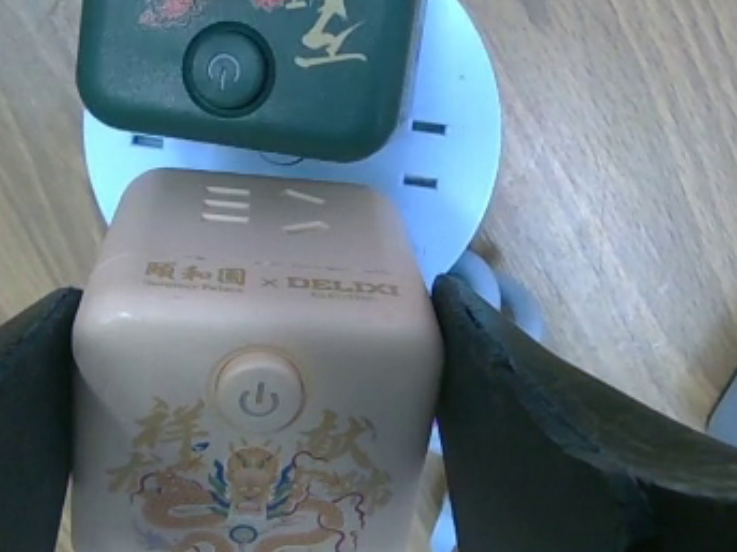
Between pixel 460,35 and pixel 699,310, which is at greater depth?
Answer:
pixel 699,310
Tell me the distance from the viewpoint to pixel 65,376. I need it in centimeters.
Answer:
13.0 cm
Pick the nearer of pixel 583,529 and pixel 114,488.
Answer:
pixel 583,529
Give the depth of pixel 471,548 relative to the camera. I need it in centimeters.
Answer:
12.2 cm
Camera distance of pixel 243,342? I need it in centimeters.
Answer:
12.3 cm
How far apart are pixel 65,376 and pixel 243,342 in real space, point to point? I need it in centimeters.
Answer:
3.0 cm
